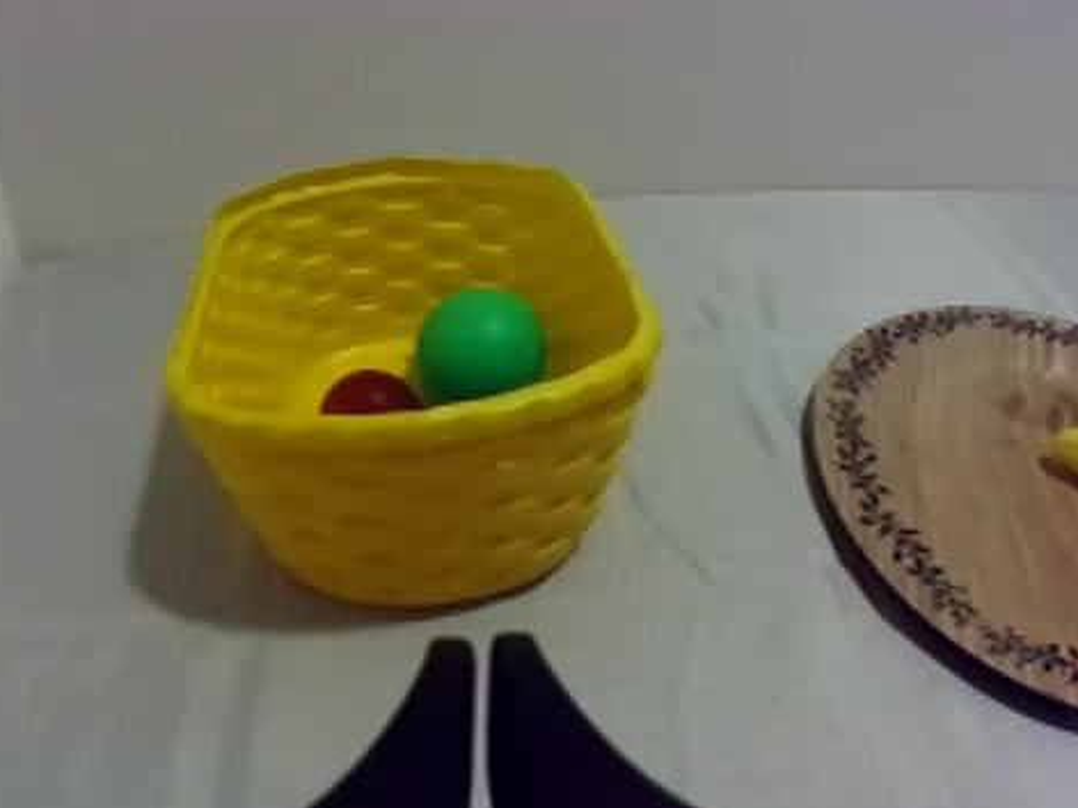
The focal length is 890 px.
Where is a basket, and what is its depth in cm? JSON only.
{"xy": [413, 436], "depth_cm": 28.2}
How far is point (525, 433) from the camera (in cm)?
29.3
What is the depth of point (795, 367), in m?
0.46
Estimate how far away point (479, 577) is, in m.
0.34
